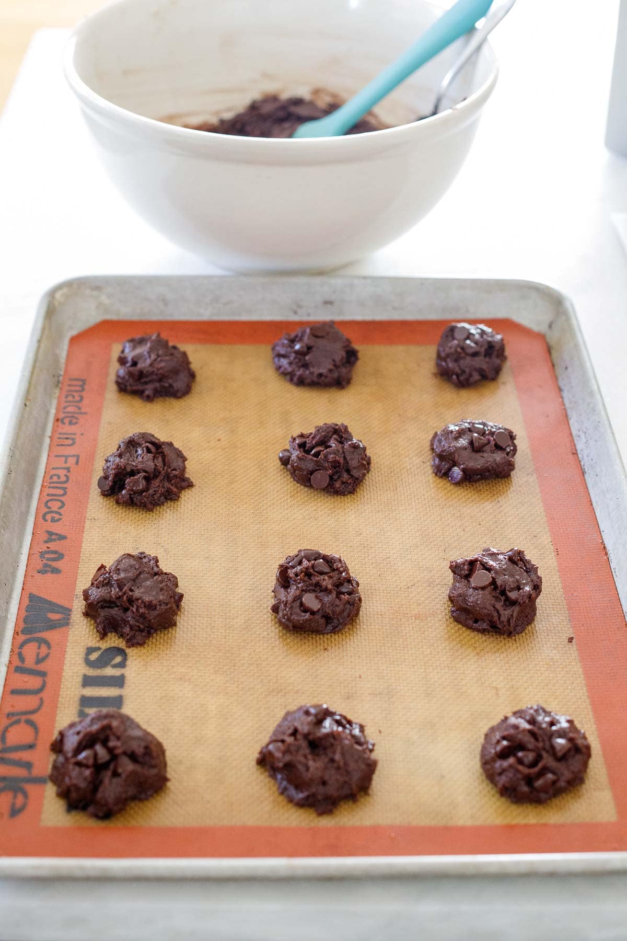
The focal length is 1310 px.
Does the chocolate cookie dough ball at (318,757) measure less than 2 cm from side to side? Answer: No
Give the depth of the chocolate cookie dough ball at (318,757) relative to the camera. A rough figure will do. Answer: 62 cm or so.
